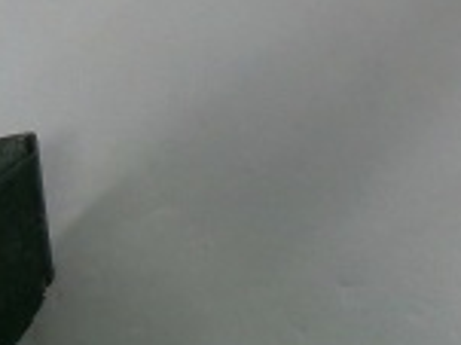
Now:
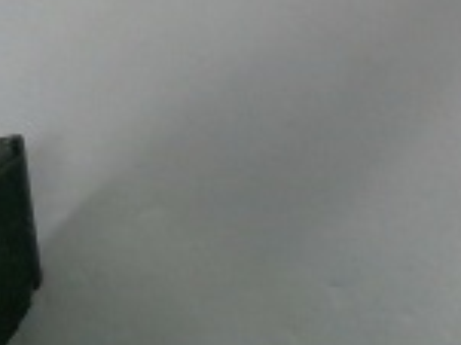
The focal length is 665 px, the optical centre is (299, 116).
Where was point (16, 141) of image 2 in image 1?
[30, 139]
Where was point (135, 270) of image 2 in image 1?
[146, 267]
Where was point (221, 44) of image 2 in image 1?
[231, 46]
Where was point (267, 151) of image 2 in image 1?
[276, 151]
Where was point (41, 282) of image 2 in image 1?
[53, 278]
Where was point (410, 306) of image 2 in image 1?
[416, 305]
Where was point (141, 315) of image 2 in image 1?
[152, 312]
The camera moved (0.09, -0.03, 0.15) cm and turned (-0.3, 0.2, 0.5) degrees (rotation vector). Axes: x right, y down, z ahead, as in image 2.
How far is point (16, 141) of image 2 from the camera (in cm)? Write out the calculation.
In image 1: (30, 139)
Lens distortion: small
Without the rotation = (30, 139) rotated by (0.3, -0.2, -0.5) degrees = (28, 138)
Parallax in x = 28 - 16 = 12 px
Pixels from centre = 28 - 299 = -271 px
Depth = (focal length × move right - pixels from centre × move ahead) / parallax = (665 × 0.09 - (-271) × 0.15) / 12 = (59.85 - (-40.65)) / 12 = 100.5 / 12 = 8.4 cm
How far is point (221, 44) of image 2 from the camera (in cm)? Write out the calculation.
In image 1: (231, 46)
Lens distortion: small
Without the rotation = (231, 46) rotated by (0.3, -0.2, -0.5) degrees = (228, 43)
Parallax in x = 228 - 221 = 7 px, too small to triangulate
Estimated depth ≈ 11.5 cm
